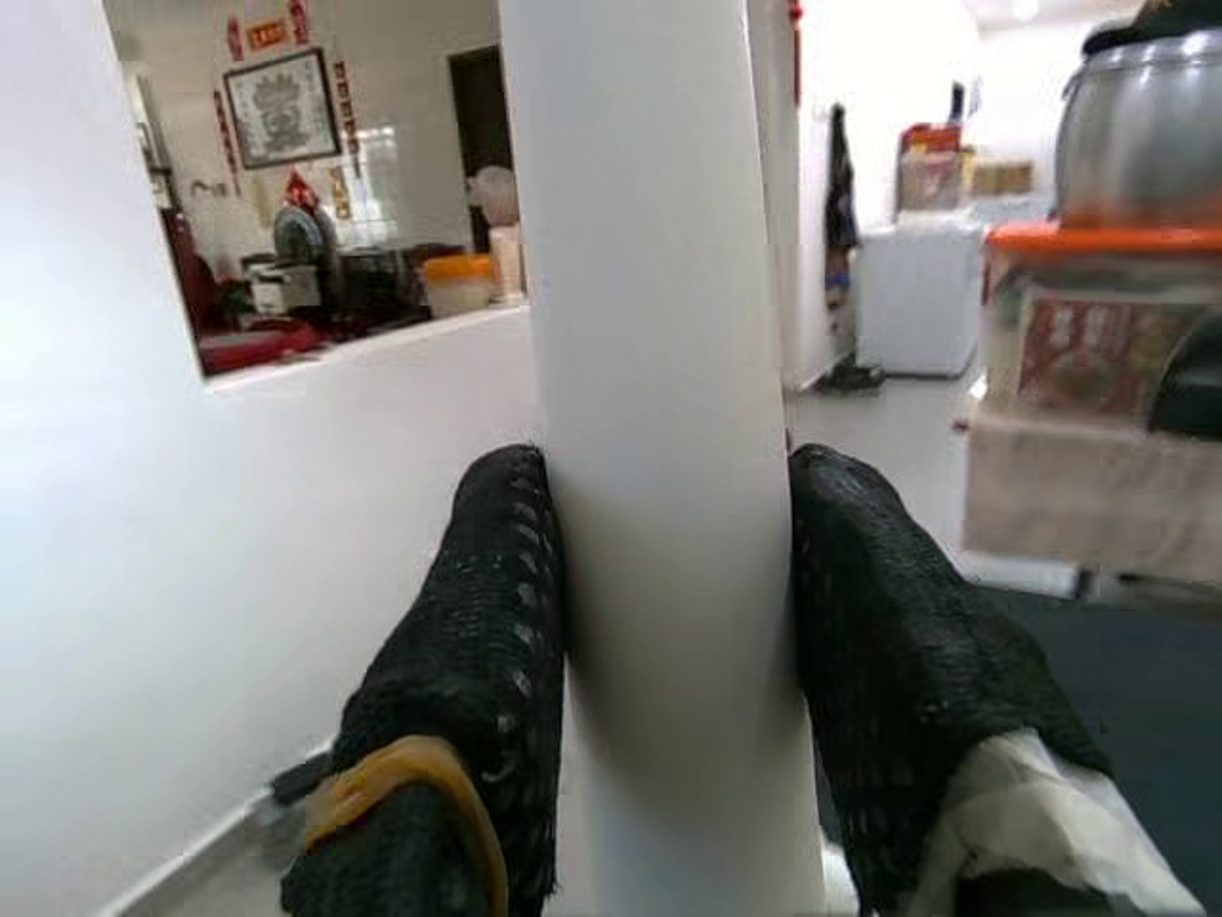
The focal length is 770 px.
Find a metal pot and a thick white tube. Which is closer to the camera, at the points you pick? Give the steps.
Metal pot: pixel (1138, 148), depth ≈ 89.0 cm
Thick white tube: pixel (631, 90), depth ≈ 7.5 cm
Compare the depths: 7.5 < 89.0
Closer: thick white tube
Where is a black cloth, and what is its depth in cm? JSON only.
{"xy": [489, 583], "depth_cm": 6.9}
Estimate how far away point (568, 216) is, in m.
0.078
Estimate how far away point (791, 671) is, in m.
0.084
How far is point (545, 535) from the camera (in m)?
0.080
